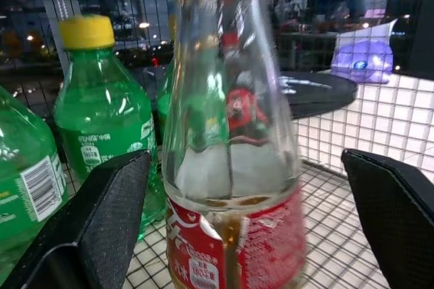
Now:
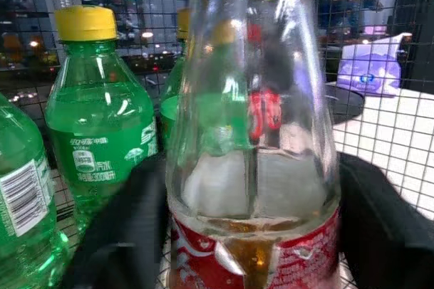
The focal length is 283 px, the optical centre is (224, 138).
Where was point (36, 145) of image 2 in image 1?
[49, 143]
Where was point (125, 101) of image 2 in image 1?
[124, 100]
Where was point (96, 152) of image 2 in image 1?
[101, 147]
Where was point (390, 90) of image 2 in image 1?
[384, 77]
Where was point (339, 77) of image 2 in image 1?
[333, 65]
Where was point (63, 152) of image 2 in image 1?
[72, 148]
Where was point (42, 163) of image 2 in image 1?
[55, 158]
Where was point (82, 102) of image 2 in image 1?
[87, 102]
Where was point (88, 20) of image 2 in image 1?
[89, 30]
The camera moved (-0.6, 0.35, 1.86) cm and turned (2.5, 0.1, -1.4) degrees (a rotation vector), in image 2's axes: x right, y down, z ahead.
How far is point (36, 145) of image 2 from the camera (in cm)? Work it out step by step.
Match in image 1: (49, 143)
Lens distortion: small
With the camera's turn undone = (49, 143) rotated by (-2.5, -0.1, 1.4) degrees = (48, 151)
Disparity in x = 48 - 36 = 12 px
Pixels from centre = 48 - 224 = -176 px
Depth = (focal length · move right - pixels from centre · move ahead) / disparity = (283 · (-0.6) - (-176) · 1.86) / 12 = (-169.8 - (-327.36)) / 12 = 157.56 / 12 = 13.1 cm
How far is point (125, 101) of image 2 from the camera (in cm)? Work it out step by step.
Match in image 1: (124, 100)
Lens distortion: small
With the camera's turn undone = (124, 100) rotated by (-2.5, -0.1, 1.4) degrees = (125, 110)
Disparity in y = 110 - 101 = 9 px, too small to triangulate
Depth ≈ 15.7 cm
